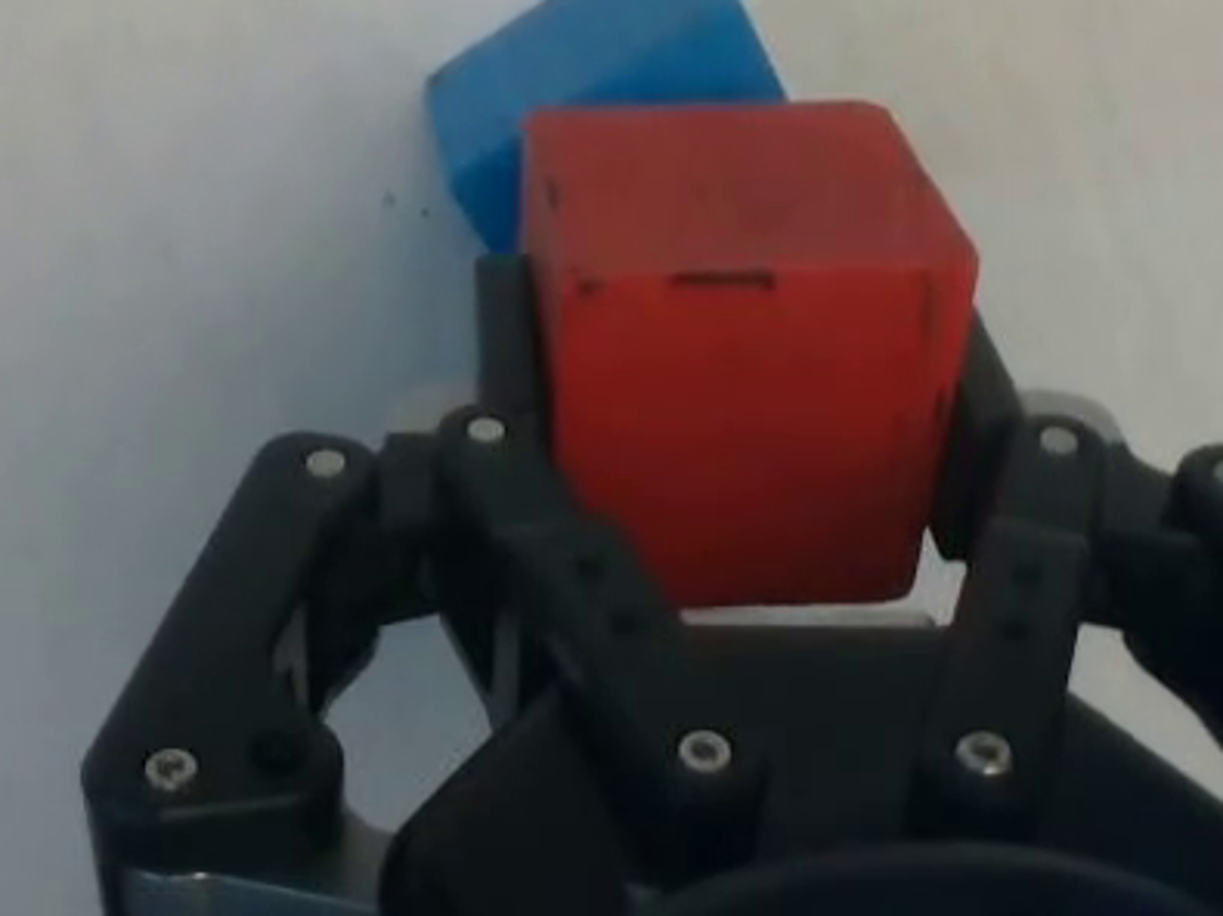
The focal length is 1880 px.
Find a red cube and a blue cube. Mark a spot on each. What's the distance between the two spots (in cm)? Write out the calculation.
Red cube: at (707, 382), depth ≈ 19.3 cm
Blue cube: at (651, 32), depth ≈ 27.7 cm
Difference across the image ≈ 6.1 cm
Depth difference = 27.7 - 19.3 = 8.4 cm
Straight-line distance = sqrt(difference across the image^2 + depth difference^2) = sqrt(6.1^2 + 8.4^2) = 10.4 cm
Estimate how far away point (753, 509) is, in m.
0.20
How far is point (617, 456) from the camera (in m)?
0.20
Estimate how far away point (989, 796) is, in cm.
13.3
